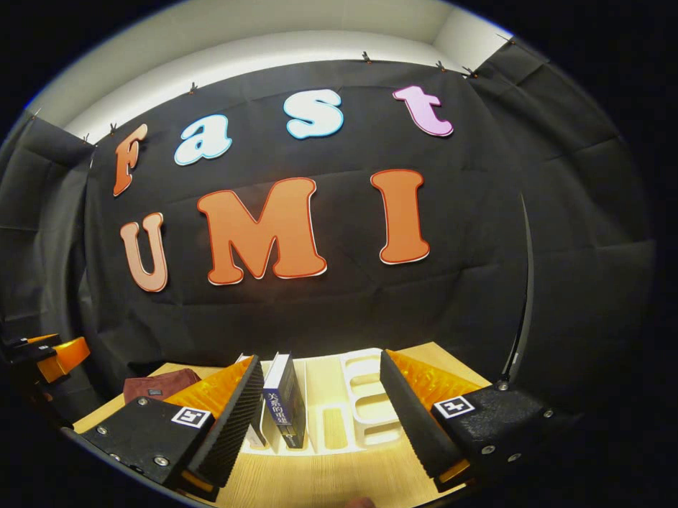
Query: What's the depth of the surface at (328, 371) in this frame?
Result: 51.4 cm or so.
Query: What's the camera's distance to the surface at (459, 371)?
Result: It's 59.0 cm away.
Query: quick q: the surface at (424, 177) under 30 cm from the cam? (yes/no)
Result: No
